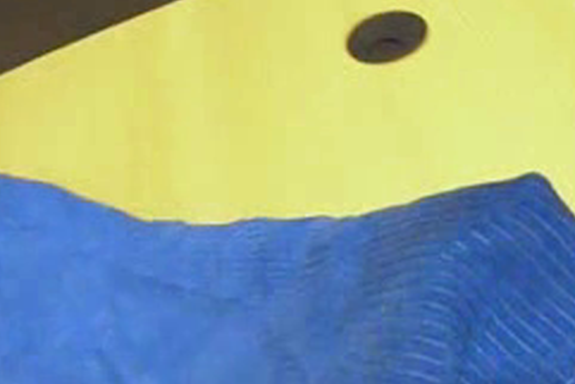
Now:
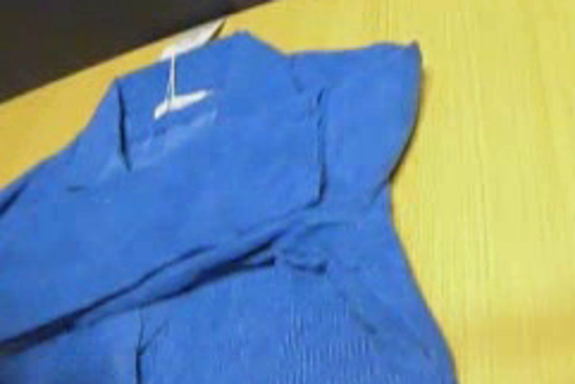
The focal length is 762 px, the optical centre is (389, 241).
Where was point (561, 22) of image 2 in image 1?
[167, 126]
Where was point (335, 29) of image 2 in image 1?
out of view
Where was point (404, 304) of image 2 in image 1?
out of view
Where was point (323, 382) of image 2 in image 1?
out of view
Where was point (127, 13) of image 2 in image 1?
out of view
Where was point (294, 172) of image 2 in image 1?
out of view
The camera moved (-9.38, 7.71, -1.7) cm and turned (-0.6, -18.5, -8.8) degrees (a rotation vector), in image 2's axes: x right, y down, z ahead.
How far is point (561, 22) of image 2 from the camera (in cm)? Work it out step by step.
In image 1: (167, 126)
Lens distortion: too large to triangulate
Depth by eye ≈ 51.0 cm
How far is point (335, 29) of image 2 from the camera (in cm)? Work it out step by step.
In image 1: out of view, so can't triangulate
Depth by eye ≈ 61.0 cm
